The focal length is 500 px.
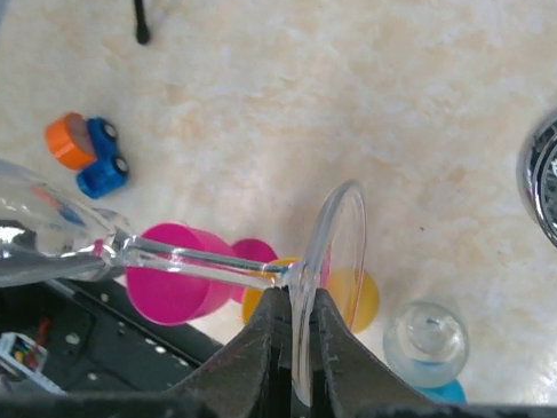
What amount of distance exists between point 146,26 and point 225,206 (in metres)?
0.247

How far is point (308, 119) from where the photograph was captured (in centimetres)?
55.9

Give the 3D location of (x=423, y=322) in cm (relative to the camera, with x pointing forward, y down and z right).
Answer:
(48.2, 11.3, 14.5)

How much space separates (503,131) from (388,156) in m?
0.118

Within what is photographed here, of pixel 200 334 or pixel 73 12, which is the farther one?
pixel 73 12

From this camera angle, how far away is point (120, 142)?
25.51 inches

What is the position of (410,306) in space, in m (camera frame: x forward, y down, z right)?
(0.496, 0.100, 0.135)

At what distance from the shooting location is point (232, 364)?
87 mm

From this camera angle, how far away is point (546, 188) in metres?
0.447

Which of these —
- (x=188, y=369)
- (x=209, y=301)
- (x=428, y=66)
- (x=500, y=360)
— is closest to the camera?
(x=209, y=301)

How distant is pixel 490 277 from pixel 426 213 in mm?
90

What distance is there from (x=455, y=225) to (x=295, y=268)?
387mm

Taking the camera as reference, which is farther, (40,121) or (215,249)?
(40,121)

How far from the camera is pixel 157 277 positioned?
42.8cm

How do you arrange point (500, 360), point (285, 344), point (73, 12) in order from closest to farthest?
point (285, 344), point (500, 360), point (73, 12)

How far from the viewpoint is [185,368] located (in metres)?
0.579

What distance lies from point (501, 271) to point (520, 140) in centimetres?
13.2

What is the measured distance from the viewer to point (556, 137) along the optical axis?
1.466 ft

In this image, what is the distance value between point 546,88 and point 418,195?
16.2 centimetres

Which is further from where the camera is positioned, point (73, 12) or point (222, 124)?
point (73, 12)

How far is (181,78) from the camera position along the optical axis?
625 millimetres

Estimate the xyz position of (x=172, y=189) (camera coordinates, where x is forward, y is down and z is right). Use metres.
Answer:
(0.613, -0.023, -0.128)

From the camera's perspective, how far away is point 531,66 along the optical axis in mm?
480
